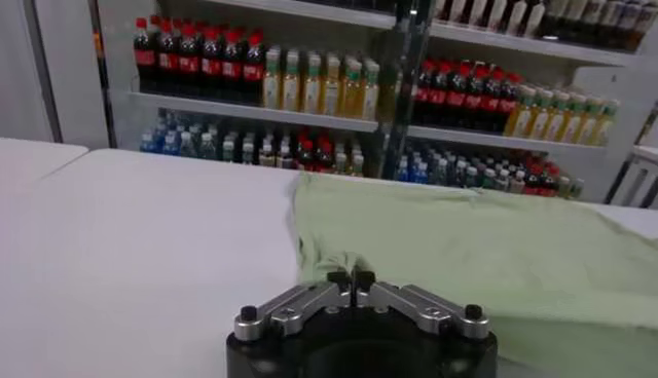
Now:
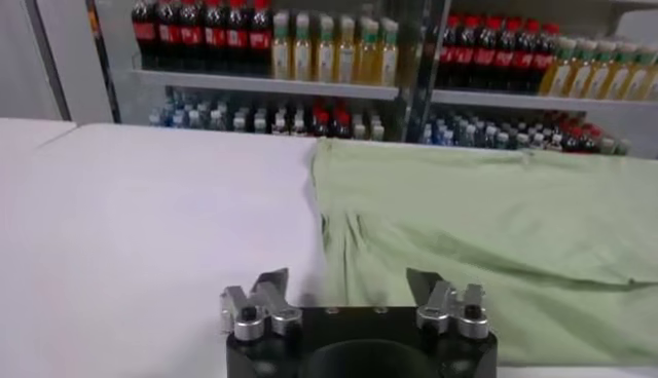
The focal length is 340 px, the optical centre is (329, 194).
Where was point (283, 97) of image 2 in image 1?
[271, 123]
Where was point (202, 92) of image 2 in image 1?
[194, 115]
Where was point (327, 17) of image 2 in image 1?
[315, 55]
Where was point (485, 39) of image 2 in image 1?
[457, 83]
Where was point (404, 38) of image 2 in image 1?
[384, 78]
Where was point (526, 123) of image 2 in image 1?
[494, 159]
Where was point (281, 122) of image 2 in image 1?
[268, 147]
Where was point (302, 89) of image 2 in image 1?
[289, 118]
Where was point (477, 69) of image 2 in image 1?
[449, 109]
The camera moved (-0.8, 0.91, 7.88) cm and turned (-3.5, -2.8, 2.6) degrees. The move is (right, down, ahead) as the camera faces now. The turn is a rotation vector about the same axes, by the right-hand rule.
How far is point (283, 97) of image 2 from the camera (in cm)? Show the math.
Same point in image 1: (271, 123)
Lens distortion: small
Without the rotation = (271, 123) rotated by (3.5, 2.8, -2.6) degrees = (284, 104)
Shift in y = 104 − 97 = 7 px, too small to triangulate
Depth by eye ≈ 139.2 cm
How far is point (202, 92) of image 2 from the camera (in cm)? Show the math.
Same point in image 1: (194, 115)
Lens distortion: small
Without the rotation = (194, 115) rotated by (3.5, 2.8, -2.6) degrees = (207, 100)
Shift in y = 100 − 92 = 8 px, too small to triangulate
Depth by eye ≈ 136.7 cm
